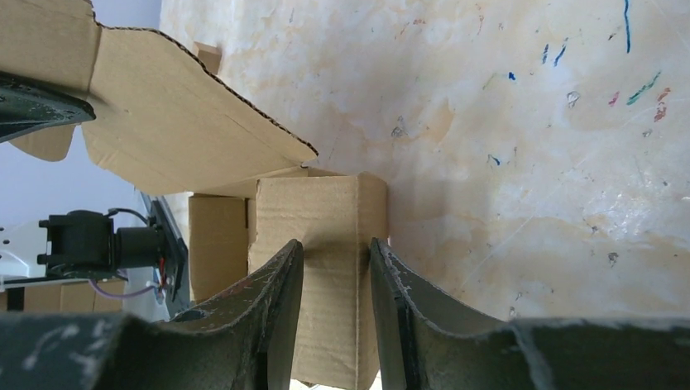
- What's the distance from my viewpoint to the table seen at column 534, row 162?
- About 13.5 cm
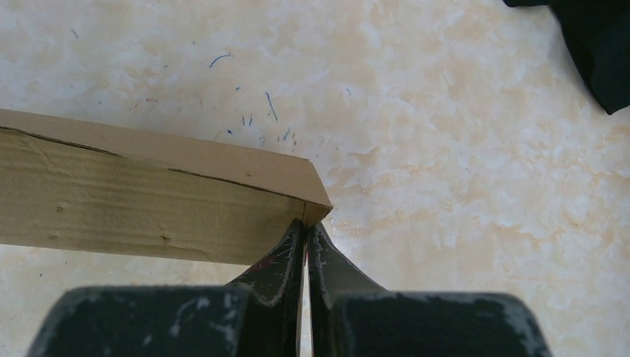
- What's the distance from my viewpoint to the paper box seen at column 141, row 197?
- About 13.6 cm
